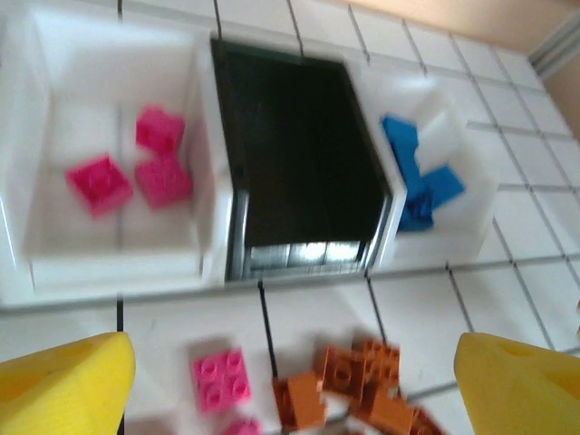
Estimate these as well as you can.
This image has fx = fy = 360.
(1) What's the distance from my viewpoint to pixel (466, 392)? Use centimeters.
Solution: The depth is 8.9 cm.
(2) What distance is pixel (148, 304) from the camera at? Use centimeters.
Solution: Roughly 24.3 cm.
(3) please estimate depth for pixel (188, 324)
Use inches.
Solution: It's 9.7 in away.
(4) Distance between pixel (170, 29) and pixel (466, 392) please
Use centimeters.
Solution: approx 27.9 cm
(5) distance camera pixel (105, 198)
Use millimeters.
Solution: About 238 mm.
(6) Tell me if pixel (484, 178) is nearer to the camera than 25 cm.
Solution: No
